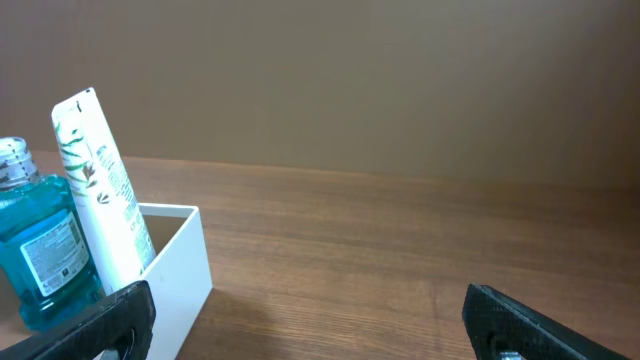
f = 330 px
- Fingertips to the bottle located at (45, 256), what's the distance?
[a] 24.3 inches
[b] 5.5 inches
[c] 2.6 inches
[d] 11.6 inches
- d
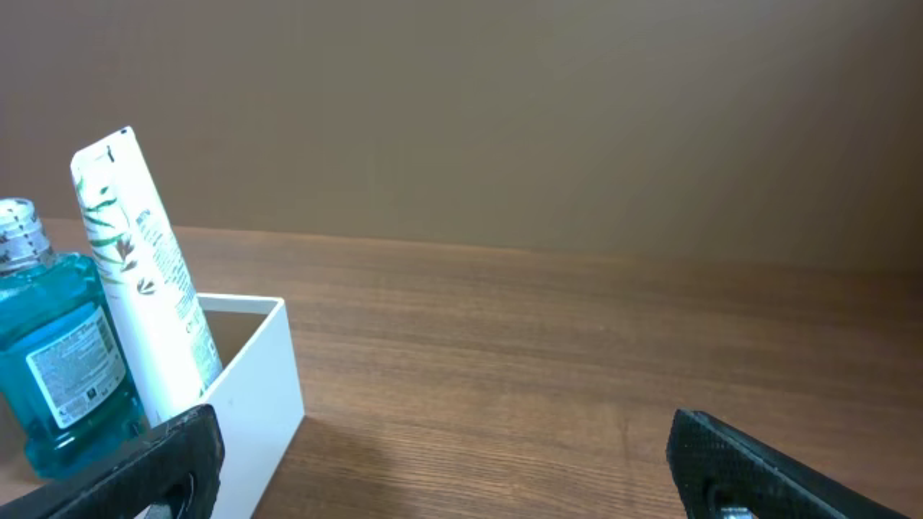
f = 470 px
- Fingertips to the bottle located at (65, 376), what's the distance?
[a] 11.7 inches
[b] 3.2 inches
[c] 6.1 inches
- a
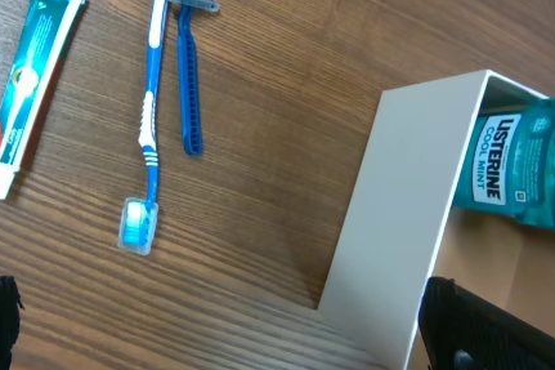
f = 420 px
- Fingertips to the blue-green bottle, what's the distance?
[a] 15.3 inches
[b] 8.7 inches
- b
